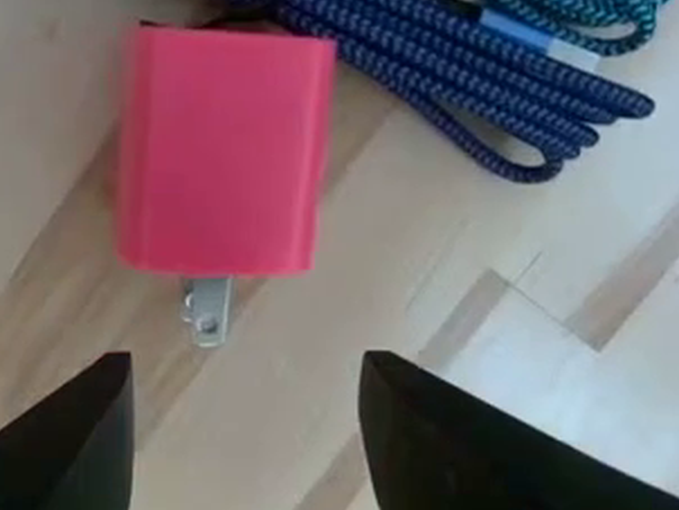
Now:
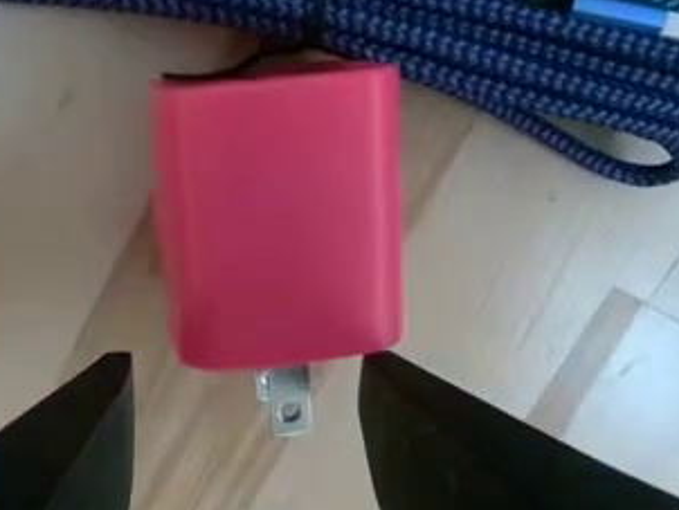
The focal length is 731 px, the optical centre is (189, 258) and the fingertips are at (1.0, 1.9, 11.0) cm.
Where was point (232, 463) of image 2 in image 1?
[151, 381]
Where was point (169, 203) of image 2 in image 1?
[134, 129]
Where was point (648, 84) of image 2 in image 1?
[531, 92]
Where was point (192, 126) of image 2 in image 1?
[163, 67]
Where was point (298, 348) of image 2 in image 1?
[224, 265]
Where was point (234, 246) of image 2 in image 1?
[185, 169]
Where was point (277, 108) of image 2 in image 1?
[236, 63]
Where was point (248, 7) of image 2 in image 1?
out of view
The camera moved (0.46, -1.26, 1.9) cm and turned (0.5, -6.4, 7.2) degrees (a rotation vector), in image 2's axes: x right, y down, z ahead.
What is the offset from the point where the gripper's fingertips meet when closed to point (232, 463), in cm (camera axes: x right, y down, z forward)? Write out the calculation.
In image 1: (151, 381)
Lens distortion: small
Corrected for the turn = (151, 381) rotated by (-0.5, 6.4, -7.2) degrees = (249, 386)
Parallax in y = 386 - 463 = -77 px
Pixels from centre = 386 - 258 = 128 px
Depth = (focal length · move down - pixels from centre · move ahead) / parallax = (731 · (-1.26) - 128 · 1.9) / (-77) = (-921.06 - 243.2) / (-77) = -1164.26 / (-77) = 15.1 cm
Right of the camera = (x - centre x) · depth / focal length = (232 - 189) · 15.1 / 731 = 0.9 cm
Down from the camera = (y - centre y) · depth / focal length = (463 - 258) · 15.1 / 731 = 4.2 cm
Offset = (right, down, depth) - fingertips = (0.9, 4.2, 15.1) - (1.0, 1.9, 11.0) = (-0.1, 2.3, 4.1) cm
If I closed now, would that point be between the fingertips? no
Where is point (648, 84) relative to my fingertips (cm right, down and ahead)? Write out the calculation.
In image 1: (531, 92)
Lens distortion: small
Corrected for the turn = (531, 92) rotated by (-0.5, 6.4, -7.2) degrees = (610, 40)
Parallax in y = 40 - 84 = -44 px
Pixels from centre = 40 - 258 = -218 px
Depth = (focal length · move down - pixels from centre · move ahead) / parallax = (731 · (-1.26) - (-218) · 1.9) / (-44) = (-921.06 - (-414.2)) / (-44) = -506.86 / (-44) = 11.5 cm
Right of the camera = (x - centre x) · depth / focal length = (648 - 189) · 11.5 / 731 = 7.2 cm
Down from the camera = (y - centre y) · depth / focal length = (84 - 258) · 11.5 / 731 = -2.7 cm
Offset = (right, down, depth) - fingertips = (7.2, -2.7, 11.5) - (1.0, 1.9, 11.0) = (6.2, -4.6, 0.5) cm
If I closed now, would that point be between the fingertips? no
